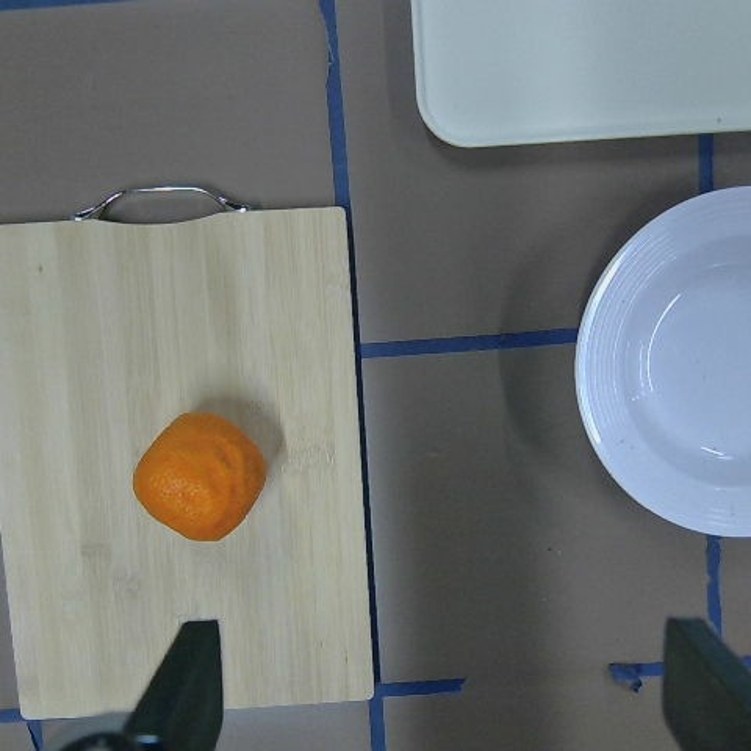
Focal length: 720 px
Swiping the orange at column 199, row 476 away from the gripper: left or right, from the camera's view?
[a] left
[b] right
a
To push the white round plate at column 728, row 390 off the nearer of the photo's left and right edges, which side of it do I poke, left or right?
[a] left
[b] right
a
